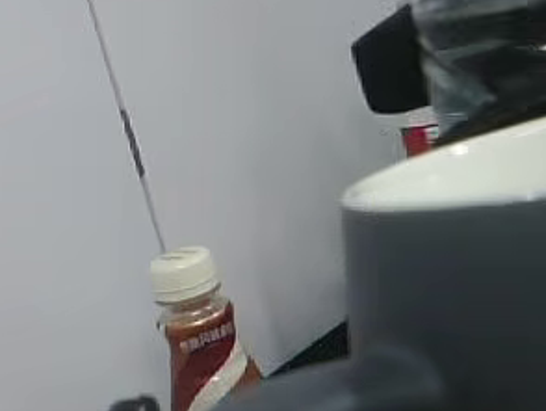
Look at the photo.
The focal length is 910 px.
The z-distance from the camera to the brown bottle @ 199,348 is 43 centimeters.
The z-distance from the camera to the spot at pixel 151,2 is 65 centimeters.
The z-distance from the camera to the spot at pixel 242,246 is 70 centimeters.
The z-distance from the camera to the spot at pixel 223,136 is 69 centimeters.
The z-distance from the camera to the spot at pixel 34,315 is 55 centimeters.
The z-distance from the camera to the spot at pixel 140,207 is 62 centimeters.
